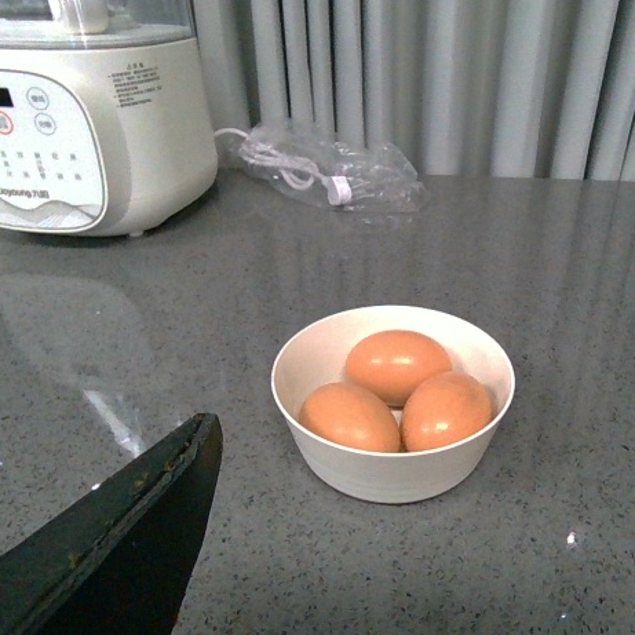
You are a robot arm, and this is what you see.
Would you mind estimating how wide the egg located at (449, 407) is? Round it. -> Roughly 5 cm
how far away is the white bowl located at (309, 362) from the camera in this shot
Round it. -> Roughly 29 cm
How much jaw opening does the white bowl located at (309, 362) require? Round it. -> Roughly 11 cm
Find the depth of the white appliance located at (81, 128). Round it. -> Roughly 43 cm
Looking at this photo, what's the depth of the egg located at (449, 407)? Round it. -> Roughly 25 cm
